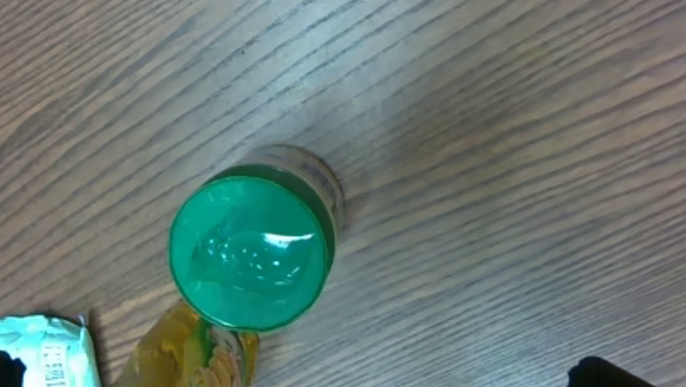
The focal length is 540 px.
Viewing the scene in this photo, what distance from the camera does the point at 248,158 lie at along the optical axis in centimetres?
28.6

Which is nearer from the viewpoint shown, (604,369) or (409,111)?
(604,369)

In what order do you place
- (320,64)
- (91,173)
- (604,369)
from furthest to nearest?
(91,173)
(320,64)
(604,369)

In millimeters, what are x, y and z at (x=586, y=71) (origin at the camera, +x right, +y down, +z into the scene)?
(117, -59, 269)

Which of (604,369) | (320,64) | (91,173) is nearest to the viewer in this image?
(604,369)

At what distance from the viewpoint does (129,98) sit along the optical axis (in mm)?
285

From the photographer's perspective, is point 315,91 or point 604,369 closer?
point 604,369

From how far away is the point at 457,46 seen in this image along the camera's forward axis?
27.0 cm

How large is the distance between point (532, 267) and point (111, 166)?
234 mm

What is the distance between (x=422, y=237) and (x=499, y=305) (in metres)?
0.056

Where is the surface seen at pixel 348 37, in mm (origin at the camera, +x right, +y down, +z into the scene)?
(3, -78, 272)

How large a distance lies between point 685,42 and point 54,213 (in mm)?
340

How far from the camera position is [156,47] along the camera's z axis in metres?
0.278

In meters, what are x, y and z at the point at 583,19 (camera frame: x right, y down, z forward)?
(0.114, -0.083, 0.264)

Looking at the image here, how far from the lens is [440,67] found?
0.272 m

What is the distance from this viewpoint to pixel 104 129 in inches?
11.40

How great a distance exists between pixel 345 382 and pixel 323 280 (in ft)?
0.414

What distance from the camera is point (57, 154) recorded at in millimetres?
294

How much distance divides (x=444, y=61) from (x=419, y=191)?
0.067 metres

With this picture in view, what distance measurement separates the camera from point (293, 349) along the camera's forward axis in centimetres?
31.1

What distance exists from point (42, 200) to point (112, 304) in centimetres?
7.3

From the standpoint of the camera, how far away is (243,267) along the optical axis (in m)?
0.212
